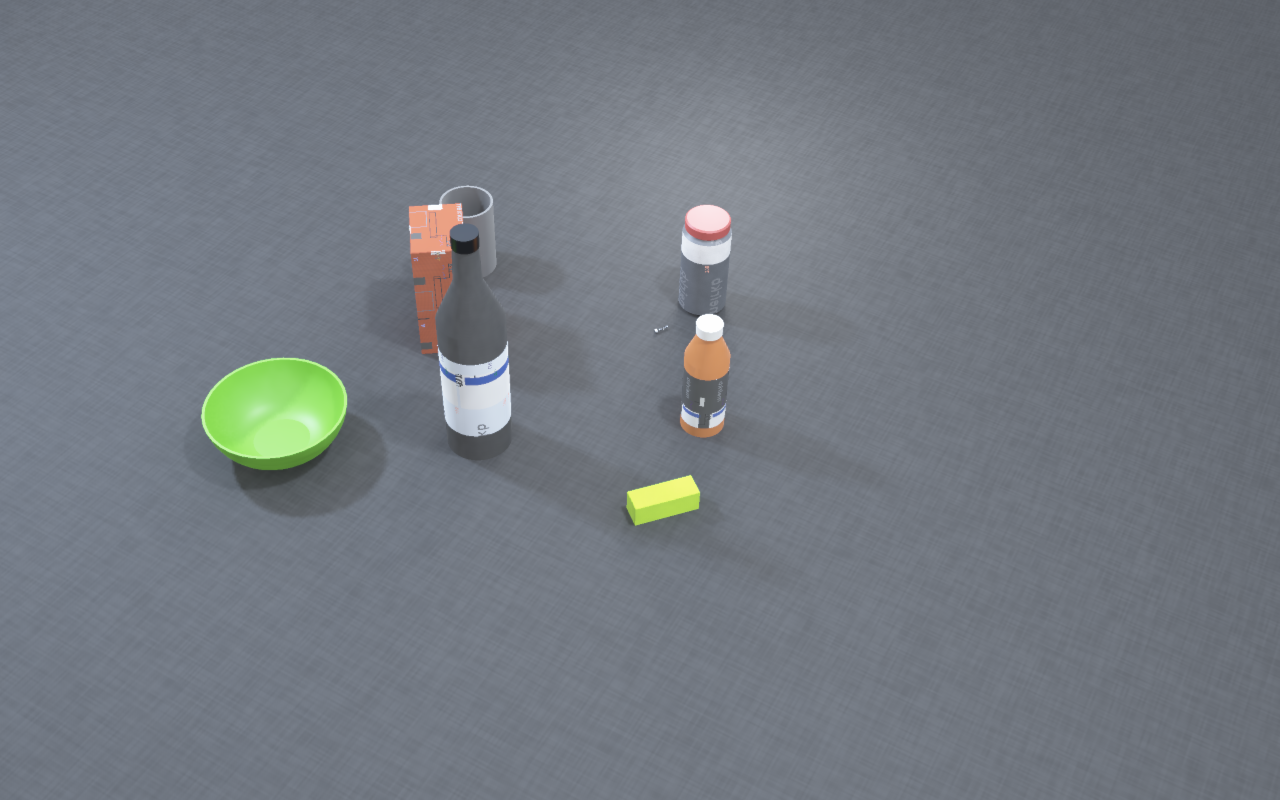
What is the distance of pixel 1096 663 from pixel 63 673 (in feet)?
3.42

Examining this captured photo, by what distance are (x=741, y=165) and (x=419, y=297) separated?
59.2 centimetres

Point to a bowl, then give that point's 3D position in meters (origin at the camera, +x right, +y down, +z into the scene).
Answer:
[275, 413], at (-0.429, 0.016, 1.670)

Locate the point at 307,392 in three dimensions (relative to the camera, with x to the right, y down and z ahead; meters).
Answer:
(-0.392, -0.009, 1.673)

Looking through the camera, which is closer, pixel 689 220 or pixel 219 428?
pixel 219 428

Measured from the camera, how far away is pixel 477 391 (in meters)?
1.56

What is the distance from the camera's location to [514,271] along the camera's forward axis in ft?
6.15

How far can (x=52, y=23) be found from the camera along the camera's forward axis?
2.29 m

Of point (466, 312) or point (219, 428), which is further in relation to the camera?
point (219, 428)

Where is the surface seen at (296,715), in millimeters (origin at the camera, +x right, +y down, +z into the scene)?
(-335, 308, 1386)

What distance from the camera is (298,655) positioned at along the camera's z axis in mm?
1436

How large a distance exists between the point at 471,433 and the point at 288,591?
0.27 m

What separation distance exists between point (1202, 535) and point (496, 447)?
2.619 ft

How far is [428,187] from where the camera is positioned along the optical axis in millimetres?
2002

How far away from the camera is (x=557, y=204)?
6.501 ft

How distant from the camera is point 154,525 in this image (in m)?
1.55

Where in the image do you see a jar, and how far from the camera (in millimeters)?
(705, 260), 1750 millimeters

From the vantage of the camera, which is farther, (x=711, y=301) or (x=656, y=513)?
(x=711, y=301)

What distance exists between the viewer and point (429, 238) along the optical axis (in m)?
1.67
